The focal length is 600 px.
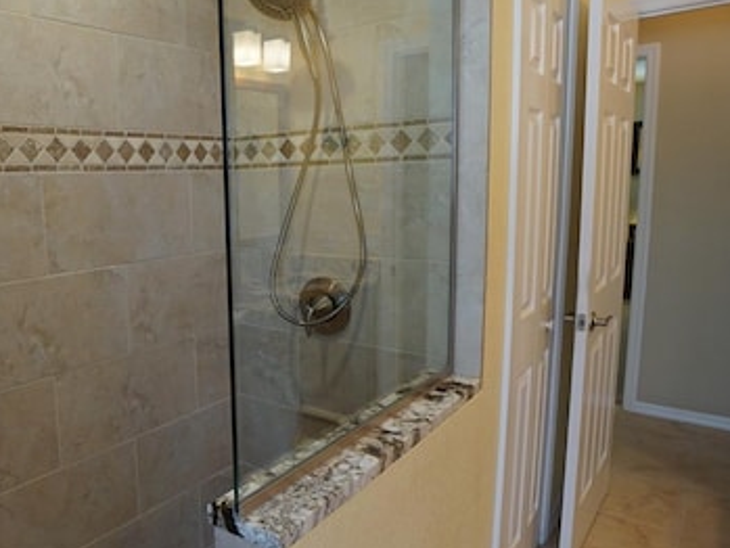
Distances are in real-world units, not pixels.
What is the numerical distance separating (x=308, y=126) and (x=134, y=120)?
520 mm

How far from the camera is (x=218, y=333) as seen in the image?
206 centimetres

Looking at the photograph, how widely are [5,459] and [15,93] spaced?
926 mm

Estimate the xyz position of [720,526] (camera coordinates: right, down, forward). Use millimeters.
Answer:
(1397, 1025, 2782)

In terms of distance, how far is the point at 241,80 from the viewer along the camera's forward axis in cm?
154

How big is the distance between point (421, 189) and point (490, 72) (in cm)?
35

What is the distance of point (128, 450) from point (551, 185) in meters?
1.63

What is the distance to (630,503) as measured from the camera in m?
2.91

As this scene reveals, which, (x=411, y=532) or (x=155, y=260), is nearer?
(x=411, y=532)

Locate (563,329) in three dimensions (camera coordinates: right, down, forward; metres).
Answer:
(0.74, 0.22, 2.55)

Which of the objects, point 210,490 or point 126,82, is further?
point 210,490

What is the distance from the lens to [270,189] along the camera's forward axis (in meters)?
1.73

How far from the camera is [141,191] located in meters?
1.70

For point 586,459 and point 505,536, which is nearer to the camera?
point 505,536

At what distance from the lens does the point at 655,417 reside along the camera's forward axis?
12.8ft

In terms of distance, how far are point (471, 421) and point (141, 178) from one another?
115cm

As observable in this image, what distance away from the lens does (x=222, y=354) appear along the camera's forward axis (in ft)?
6.82

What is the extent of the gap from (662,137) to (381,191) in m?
2.47

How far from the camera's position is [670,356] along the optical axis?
3844mm

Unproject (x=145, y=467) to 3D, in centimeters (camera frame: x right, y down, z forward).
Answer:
(-70, 62, 180)

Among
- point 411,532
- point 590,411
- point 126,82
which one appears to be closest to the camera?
point 411,532

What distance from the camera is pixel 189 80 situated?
1857 millimetres

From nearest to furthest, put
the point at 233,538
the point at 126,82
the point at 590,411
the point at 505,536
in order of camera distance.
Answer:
the point at 233,538
the point at 126,82
the point at 505,536
the point at 590,411
